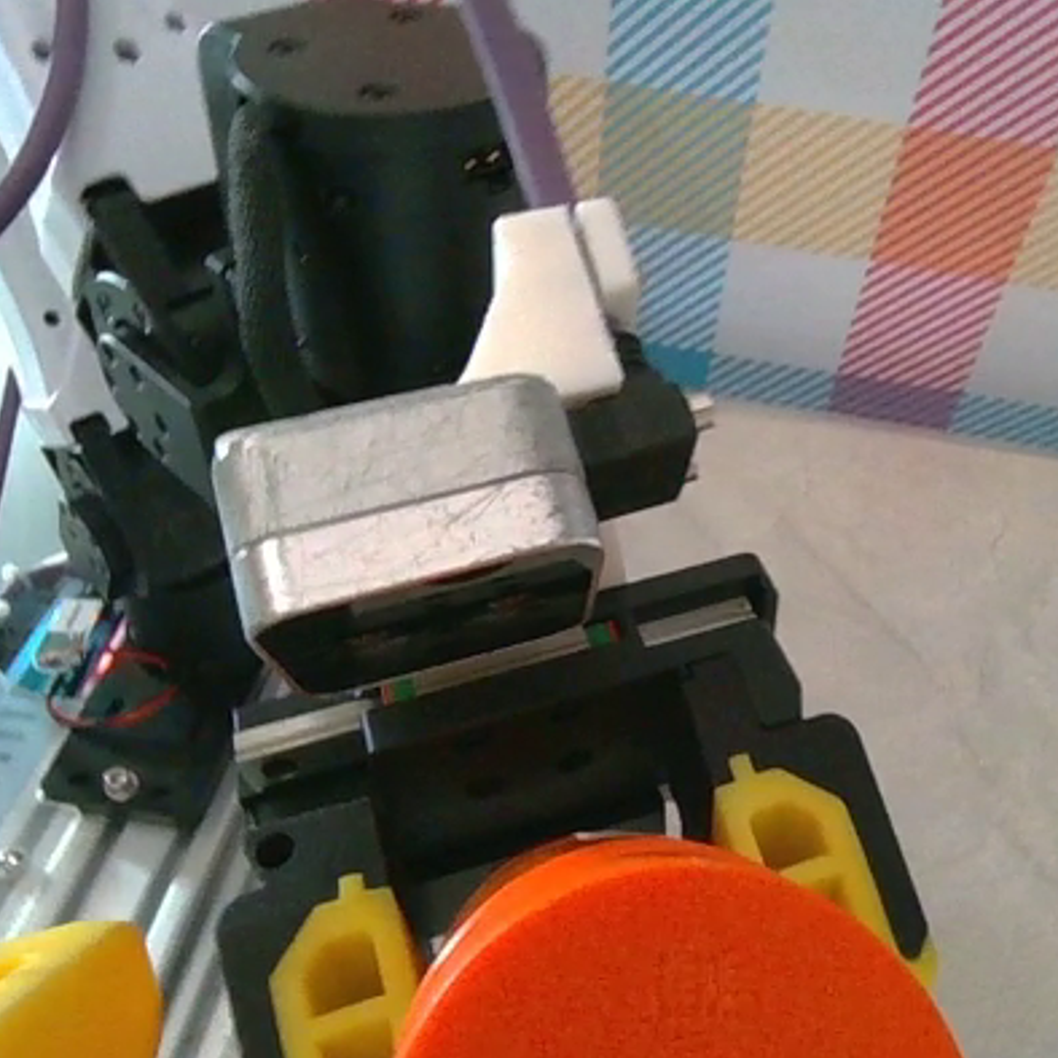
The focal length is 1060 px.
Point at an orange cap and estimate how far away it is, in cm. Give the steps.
Pixel: (656, 1035)
Edge pixels: (404, 1029), (946, 1029)
Apparent size = 946 - 404 = 542 px
Real size: about 4.2 cm
Distance from the camera = focal length * real size / apparent size = 1060 * 4.2 / 542 = 8.2 cm
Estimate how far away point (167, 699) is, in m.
0.46
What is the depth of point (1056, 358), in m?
0.69
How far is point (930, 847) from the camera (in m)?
0.47
